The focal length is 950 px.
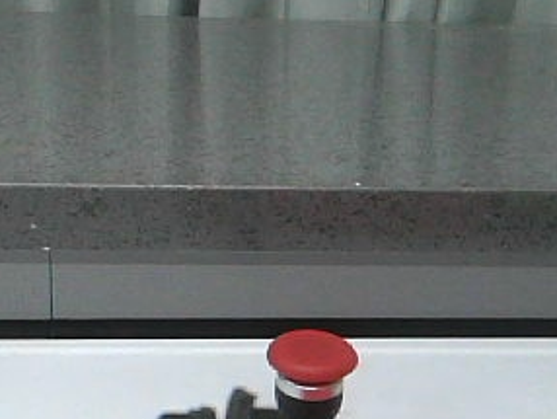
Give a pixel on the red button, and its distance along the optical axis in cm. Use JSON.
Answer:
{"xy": [312, 392], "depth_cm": 39.8}

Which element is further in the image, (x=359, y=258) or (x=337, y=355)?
(x=359, y=258)

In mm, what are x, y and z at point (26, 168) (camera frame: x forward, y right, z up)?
(551, -147, 24)

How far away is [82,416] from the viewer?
48.4cm

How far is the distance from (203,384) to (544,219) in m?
0.219

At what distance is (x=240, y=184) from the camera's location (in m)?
0.545

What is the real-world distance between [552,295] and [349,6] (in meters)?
0.539

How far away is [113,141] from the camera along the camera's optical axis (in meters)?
0.611

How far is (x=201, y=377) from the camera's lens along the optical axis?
20.77 inches

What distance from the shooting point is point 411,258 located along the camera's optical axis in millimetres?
571

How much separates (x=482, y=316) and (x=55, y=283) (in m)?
0.263

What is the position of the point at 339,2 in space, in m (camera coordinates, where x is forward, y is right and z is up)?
(1.055, 0.066, 0.223)

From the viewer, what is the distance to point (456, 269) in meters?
0.584

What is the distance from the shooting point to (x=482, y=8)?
3.619 ft

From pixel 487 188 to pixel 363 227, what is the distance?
0.075 metres

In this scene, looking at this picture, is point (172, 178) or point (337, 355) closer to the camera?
point (337, 355)

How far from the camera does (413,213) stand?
1.826ft
